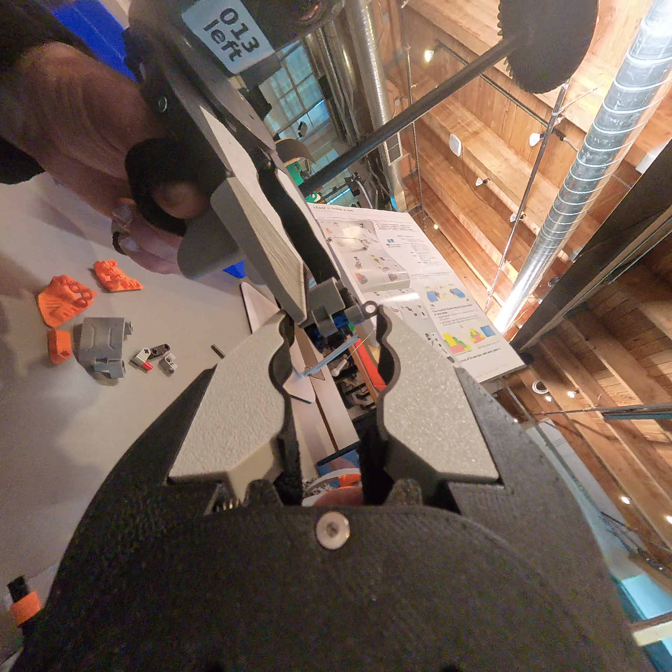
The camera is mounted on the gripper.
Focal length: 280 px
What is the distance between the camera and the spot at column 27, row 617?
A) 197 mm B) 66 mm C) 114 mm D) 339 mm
C

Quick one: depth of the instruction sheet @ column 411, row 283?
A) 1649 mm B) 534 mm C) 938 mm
B

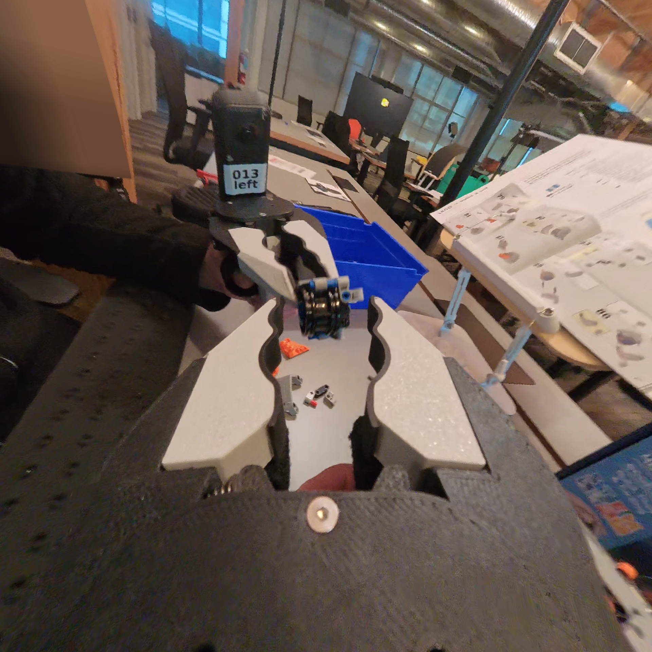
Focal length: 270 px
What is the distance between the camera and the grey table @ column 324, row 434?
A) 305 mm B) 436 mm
A

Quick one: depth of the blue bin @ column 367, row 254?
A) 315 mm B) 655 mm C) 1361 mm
B

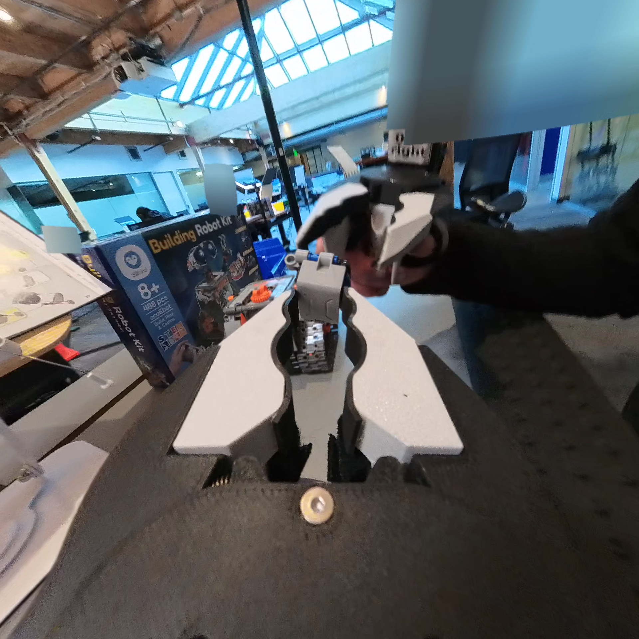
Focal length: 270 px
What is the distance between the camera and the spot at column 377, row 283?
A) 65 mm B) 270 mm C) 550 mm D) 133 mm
B

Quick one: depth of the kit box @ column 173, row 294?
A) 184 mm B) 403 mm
B

